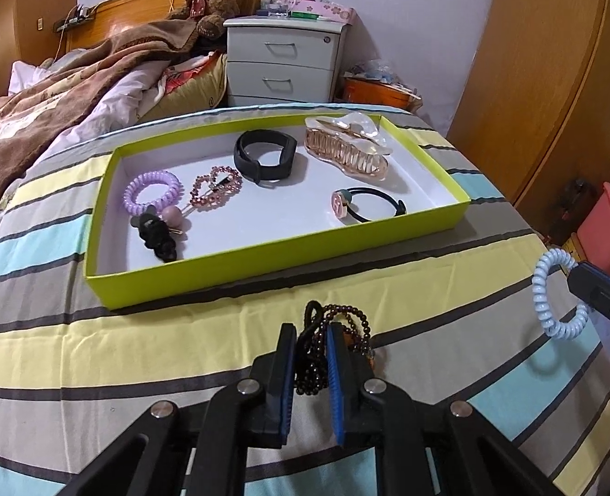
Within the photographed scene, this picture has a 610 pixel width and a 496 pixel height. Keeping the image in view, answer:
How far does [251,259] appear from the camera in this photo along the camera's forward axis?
0.15 metres

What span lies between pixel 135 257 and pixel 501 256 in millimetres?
294

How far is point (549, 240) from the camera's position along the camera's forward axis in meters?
0.63

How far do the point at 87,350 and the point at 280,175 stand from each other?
0.19 m

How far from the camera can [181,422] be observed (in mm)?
65

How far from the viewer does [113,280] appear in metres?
0.12

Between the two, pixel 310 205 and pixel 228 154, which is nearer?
pixel 310 205

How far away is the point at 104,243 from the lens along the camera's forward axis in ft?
0.51

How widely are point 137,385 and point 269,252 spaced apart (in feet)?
0.35

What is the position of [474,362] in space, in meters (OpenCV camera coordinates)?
(0.108, 0.072, 0.146)

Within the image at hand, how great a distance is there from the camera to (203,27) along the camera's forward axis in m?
0.75

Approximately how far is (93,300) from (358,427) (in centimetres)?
17.2

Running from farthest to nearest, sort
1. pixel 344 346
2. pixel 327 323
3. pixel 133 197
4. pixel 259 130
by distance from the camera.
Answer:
pixel 259 130 > pixel 133 197 > pixel 327 323 > pixel 344 346

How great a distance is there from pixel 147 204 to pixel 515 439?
1.006ft

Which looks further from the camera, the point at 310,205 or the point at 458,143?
the point at 458,143

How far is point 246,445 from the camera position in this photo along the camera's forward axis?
6.1 cm

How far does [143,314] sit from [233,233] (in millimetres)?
80

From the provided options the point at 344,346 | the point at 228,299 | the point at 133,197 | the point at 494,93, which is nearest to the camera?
the point at 344,346

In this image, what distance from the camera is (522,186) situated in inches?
23.72

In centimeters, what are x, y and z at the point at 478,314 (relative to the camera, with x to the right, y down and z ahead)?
(12.3, 4.6, 16.9)

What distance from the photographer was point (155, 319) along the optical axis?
144 mm

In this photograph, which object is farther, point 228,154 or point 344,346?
point 228,154

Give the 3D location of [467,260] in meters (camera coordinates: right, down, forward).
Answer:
(0.131, 0.009, 0.201)
